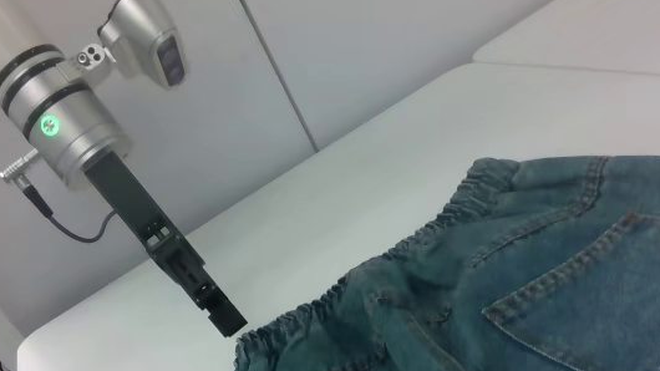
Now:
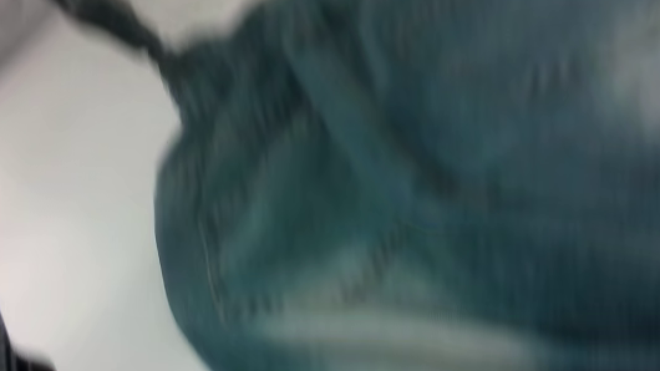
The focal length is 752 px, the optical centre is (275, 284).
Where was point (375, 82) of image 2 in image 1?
[463, 354]
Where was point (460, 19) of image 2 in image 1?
[558, 307]
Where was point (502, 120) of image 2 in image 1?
out of view
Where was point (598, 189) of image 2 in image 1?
out of view
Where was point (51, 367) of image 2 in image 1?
out of view
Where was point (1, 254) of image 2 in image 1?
out of view
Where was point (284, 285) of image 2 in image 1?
out of view
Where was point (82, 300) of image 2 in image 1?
out of view
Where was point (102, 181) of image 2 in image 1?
out of view
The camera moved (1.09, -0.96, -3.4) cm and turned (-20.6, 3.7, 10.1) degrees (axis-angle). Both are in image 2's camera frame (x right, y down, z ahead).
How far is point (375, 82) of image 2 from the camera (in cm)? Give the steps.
Match in image 1: (463, 354)
Lens distortion: small
Without the rotation = (463, 354) rotated by (20.6, -3.7, -10.1) degrees = (403, 49)
Shift in y = 49 - 82 = -33 px
Pixels from centre = 49 - 284 = -235 px
Depth = (focal length · move down - pixels from centre · move ahead) / shift = (752 · (-0.96) - (-235) · (-3.4)) / (-33) = (-721.92 - 799) / (-33) = -1520.92 / (-33) = 46.1 cm
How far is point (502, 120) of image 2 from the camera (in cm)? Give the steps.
Match in image 1: out of view, so can't triangulate
Estimated depth ≈ 38.9 cm
